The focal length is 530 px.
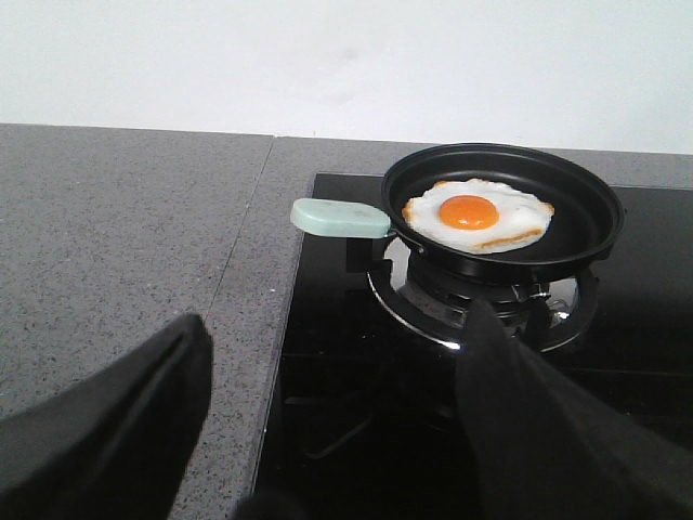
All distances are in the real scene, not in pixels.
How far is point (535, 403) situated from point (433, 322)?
0.958 ft

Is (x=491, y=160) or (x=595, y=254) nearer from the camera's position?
(x=595, y=254)

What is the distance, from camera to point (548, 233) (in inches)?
15.21

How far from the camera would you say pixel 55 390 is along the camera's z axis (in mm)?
336

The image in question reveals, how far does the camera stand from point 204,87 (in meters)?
0.637

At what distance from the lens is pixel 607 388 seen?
34.7 cm

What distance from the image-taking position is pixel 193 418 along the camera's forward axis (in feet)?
0.340

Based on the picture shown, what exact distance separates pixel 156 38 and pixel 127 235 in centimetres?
25.8

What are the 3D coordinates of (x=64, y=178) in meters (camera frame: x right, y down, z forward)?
(-0.297, -0.060, 0.561)

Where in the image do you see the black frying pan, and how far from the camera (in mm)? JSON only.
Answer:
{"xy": [590, 211], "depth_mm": 390}

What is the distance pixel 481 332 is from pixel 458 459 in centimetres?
21.9

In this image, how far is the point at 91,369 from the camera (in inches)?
13.80

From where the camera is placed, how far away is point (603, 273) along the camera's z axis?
0.449m

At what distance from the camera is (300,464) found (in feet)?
0.975

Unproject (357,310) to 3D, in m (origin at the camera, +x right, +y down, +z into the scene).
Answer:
(0.008, 0.056, 0.403)

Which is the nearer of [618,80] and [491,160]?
[491,160]

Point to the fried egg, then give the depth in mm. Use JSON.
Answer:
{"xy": [476, 212], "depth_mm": 380}

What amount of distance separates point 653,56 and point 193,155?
0.528 metres

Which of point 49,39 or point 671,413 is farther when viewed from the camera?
point 49,39
